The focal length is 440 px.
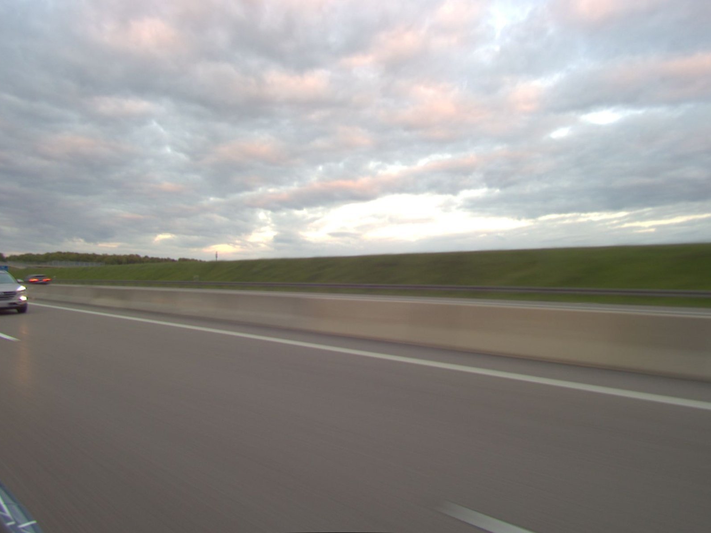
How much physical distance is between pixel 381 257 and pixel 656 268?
21050 millimetres

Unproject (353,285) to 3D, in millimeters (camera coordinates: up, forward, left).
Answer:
(-1404, 33267, 207)

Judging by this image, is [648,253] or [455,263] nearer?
[648,253]

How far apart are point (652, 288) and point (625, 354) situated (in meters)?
21.7

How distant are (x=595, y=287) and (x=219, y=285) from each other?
3345 cm

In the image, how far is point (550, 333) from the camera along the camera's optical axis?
7190mm

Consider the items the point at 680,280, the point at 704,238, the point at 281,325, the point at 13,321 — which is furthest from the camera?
the point at 704,238

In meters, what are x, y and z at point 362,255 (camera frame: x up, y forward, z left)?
(1.07, 42.82, -0.63)

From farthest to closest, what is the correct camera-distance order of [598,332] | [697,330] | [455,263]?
[455,263] > [598,332] > [697,330]

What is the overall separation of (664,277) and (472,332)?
22.6 metres

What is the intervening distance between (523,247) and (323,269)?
18.9 metres

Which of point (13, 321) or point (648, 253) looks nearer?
point (13, 321)

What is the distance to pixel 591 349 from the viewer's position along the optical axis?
265 inches

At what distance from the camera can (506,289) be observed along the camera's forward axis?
84.9ft

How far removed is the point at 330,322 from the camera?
10.2 metres

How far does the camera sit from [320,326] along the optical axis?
10.3 metres

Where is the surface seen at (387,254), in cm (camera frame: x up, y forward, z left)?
(105, 4091, -290)

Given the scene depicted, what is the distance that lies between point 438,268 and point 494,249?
4.58m

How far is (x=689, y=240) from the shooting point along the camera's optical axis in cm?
2752

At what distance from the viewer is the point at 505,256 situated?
33074mm

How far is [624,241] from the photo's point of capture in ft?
96.9

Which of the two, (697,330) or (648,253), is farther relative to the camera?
(648,253)

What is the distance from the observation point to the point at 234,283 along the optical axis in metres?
43.2
